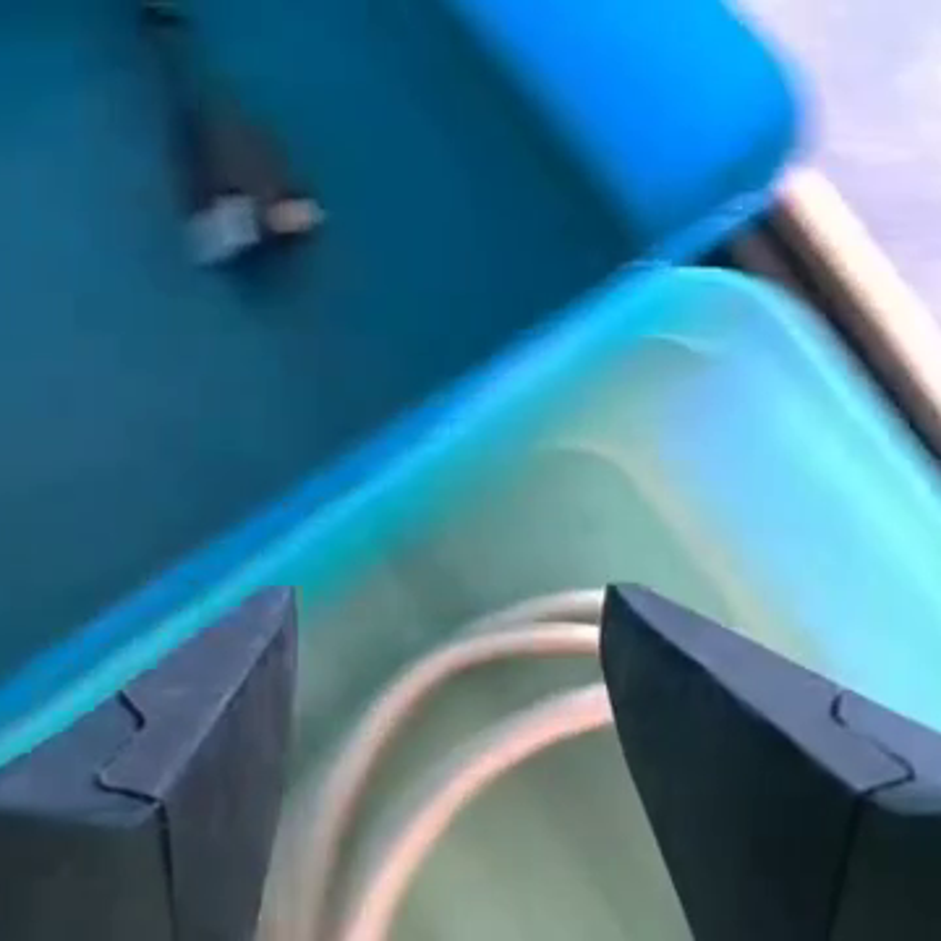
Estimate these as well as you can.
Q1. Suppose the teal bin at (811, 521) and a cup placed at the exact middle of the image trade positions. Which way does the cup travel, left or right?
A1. Right.

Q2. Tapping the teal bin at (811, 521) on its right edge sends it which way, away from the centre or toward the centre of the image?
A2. Toward the centre.

